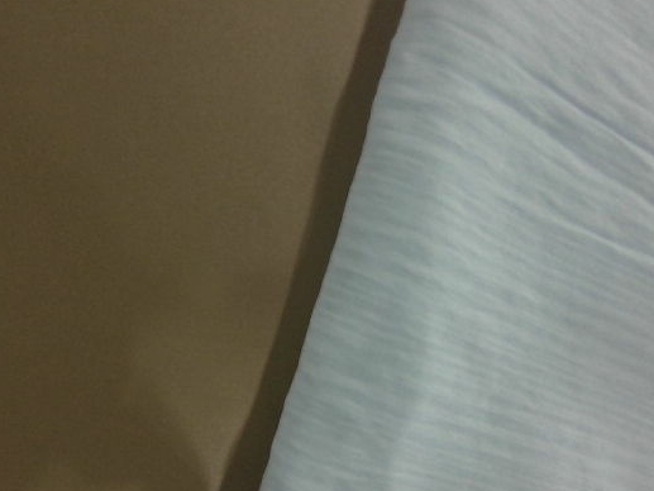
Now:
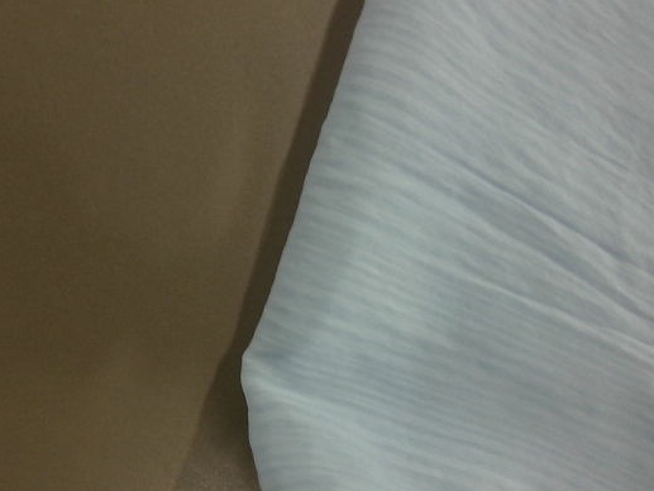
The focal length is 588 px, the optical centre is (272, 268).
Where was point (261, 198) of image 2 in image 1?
[323, 121]
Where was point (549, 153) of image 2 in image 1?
[643, 76]
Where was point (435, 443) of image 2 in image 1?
[519, 408]
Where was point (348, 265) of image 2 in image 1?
[425, 200]
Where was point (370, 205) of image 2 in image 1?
[450, 130]
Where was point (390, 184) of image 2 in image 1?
[472, 105]
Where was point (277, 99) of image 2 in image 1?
[342, 4]
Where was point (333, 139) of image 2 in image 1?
[407, 52]
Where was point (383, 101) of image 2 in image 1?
[465, 8]
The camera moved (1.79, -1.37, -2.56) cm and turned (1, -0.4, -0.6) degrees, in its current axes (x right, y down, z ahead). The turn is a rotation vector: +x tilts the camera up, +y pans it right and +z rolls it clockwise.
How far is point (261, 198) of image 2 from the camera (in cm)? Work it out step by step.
In image 1: (323, 121)
Lens distortion: small
Without the rotation = (323, 121) rotated by (-1, 0.4, 0.6) degrees = (328, 132)
Parallax in x = 328 − 261 = 67 px
Pixels from centre = 328 − 272 = 56 px
Depth = (focal length × move right − pixels from centre × move ahead) ÷ parallax = (588 × 1.79 − 56 × (-2.56)) ÷ 67 = (1052.52 − (-143.36)) ÷ 67 = 1195.88 ÷ 67 = 17.8 cm
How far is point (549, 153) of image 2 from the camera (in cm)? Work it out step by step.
In image 1: (643, 76)
Lens distortion: small
Without the rotation = (643, 76) rotated by (-1, 0.4, 0.6) degrees = (649, 90)
Parallax in x = 649 − 549 = 100 px
Pixels from centre = 649 − 272 = 377 px
Depth = (focal length × move right − pixels from centre × move ahead) ÷ parallax = (588 × 1.79 − 377 × (-2.56)) ÷ 100 = (1052.52 − (-965.12)) ÷ 100 = 2017.64 ÷ 100 = 20.2 cm
